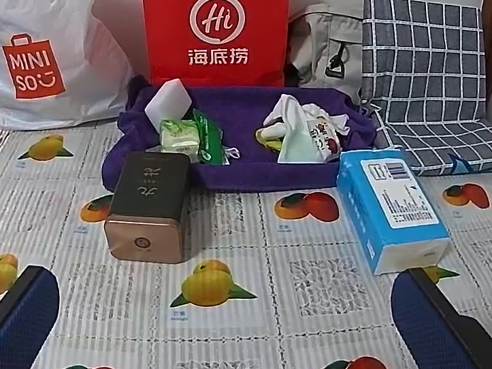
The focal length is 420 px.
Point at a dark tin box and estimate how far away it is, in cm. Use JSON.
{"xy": [149, 216], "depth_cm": 42.3}
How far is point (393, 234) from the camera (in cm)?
41.1
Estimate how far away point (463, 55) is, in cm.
64.9
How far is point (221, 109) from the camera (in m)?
0.686
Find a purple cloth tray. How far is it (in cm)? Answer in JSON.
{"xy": [265, 176], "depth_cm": 53.4}
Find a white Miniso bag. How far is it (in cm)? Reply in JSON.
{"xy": [39, 48], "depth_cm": 53.4}
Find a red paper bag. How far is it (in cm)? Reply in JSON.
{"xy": [216, 15], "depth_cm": 62.2}
